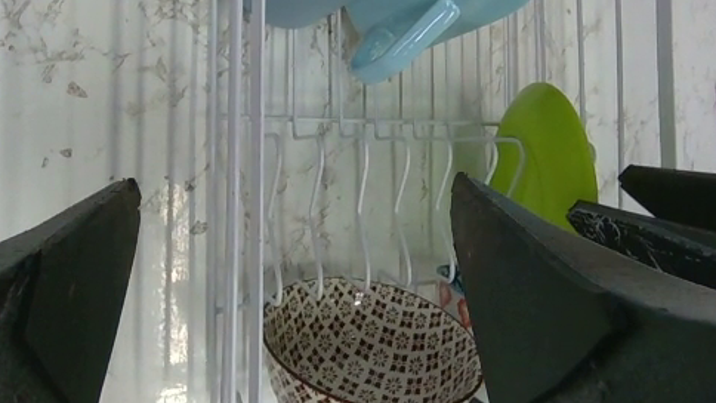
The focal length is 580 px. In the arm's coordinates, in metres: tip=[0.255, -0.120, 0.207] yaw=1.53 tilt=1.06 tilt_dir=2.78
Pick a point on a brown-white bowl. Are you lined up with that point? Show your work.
Brown-white bowl: pixel (375, 371)
Going straight down, the gripper lands at: (126, 186)
Gap right in the image ~ 0.137 m
Gap up in the image ~ -0.110 m
Image right, in the arm's axes = (cos(yaw), sin(yaw)) = (cos(1.53), sin(1.53)) = (0.041, 0.999)
Image up, in the arm's axes = (-sin(yaw), cos(yaw)) = (-0.999, 0.041)
Move = gap right * image right + gap up * image up = 0.137 * (0.041, 0.999) + (-0.110) * (-0.999, 0.041) = (0.116, 0.132) m
Goal = tip + move = (0.255, -0.120) + (0.116, 0.132) = (0.371, 0.012) m
Length of the move = sqrt(0.116**2 + 0.132**2) = 0.176 m
Lined up (within 0.02 m)? 0.176 >= 0.02, so no
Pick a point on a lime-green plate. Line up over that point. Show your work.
Lime-green plate: pixel (559, 177)
Going straight down, the gripper lands at: (126, 186)
Gap right in the image ~ 0.208 m
Gap up in the image ~ 0.003 m
Image right, in the arm's axes = (cos(yaw), sin(yaw)) = (cos(1.53), sin(1.53)) = (0.041, 0.999)
Image up, in the arm's axes = (-sin(yaw), cos(yaw)) = (-0.999, 0.041)
Move = gap right * image right + gap up * image up = 0.208 * (0.041, 0.999) + 0.003 * (-0.999, 0.041) = (0.006, 0.208) m
Goal = tip + move = (0.255, -0.120) + (0.006, 0.208) = (0.261, 0.088) m
Length of the move = sqrt(0.006**2 + 0.208**2) = 0.208 m
Lined up to begin with (within 0.02 m)? 0.208 >= 0.02, so no
